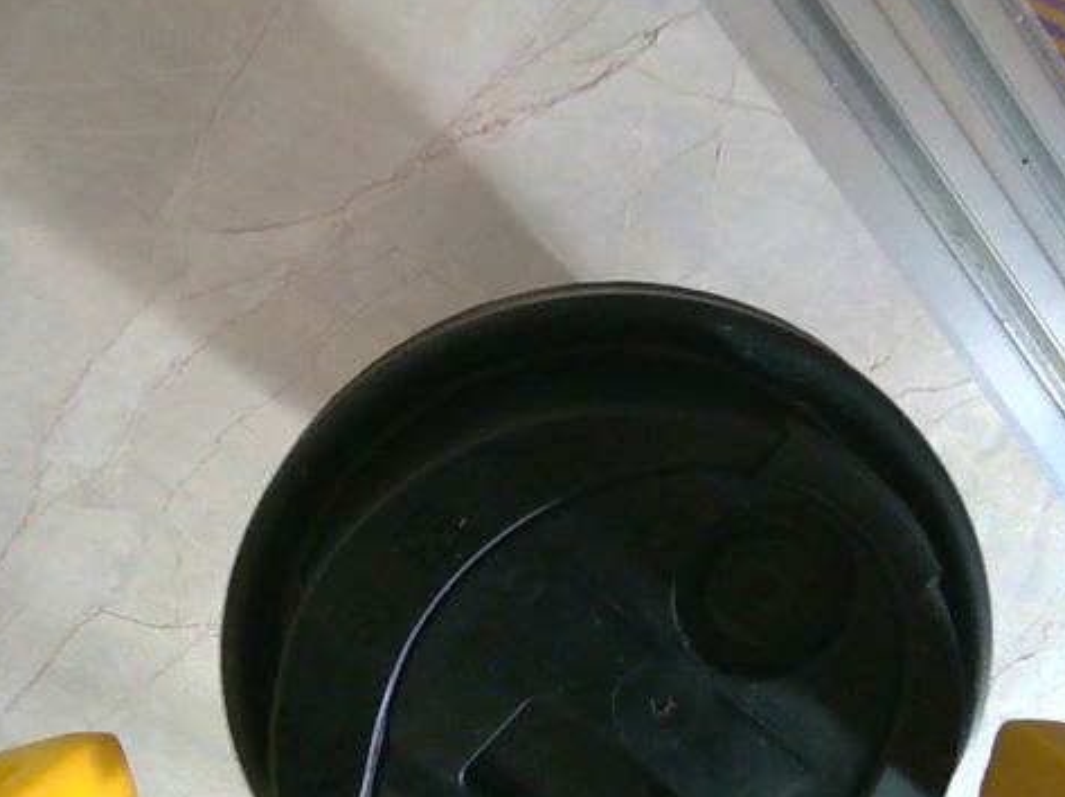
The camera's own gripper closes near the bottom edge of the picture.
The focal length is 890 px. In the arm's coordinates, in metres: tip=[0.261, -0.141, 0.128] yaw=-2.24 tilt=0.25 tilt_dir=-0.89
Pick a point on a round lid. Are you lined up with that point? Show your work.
Round lid: pixel (606, 645)
Spot straight below the gripper: (554, 777)
Error right in the picture ≈ 0.005 m
Error up in the picture ≈ 0.015 m
Picture right, in the arm's axes = (cos(yaw), sin(yaw)) = (cos(-2.24), sin(-2.24)) = (-0.620, -0.784)
Picture up, in the arm's axes = (-sin(yaw), cos(yaw)) = (0.784, -0.620)
Move = error right × picture right + error up × picture up = 0.005 × (-0.620, -0.784) + 0.015 × (0.784, -0.620) = (0.009, -0.013) m
Target = tip + move = (0.261, -0.141) + (0.009, -0.013) = (0.270, -0.154) m
Length of the move = √(0.009² + (-0.013)²) = 0.016 m
Lined up (within 0.02 m)? 0.016 < 0.02, so yes
